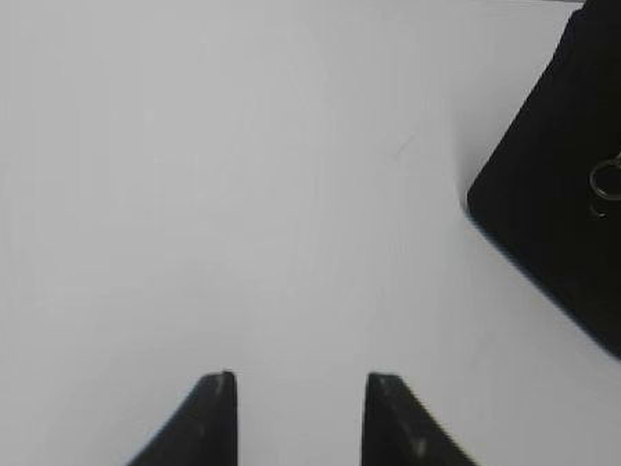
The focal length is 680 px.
Estimate the camera's range to the black bag at pixel 605,196. Answer in a sentence.
=> In camera coordinates, the black bag at pixel 605,196 has a depth of 40.4 cm.
Does the point at 574,268 appear closer to the camera than the point at 406,9 in this picture? (yes/no)
=> Yes
Which of these two is further from the camera: the point at 416,10, the point at 517,260? Answer in a sentence.
=> Given the point at 416,10 and the point at 517,260, the farther one from the lens is the point at 416,10.
Depth of the point at 32,312 from the viewer? Tell me briefly.
=> The depth at the point at 32,312 is 40.1 cm.
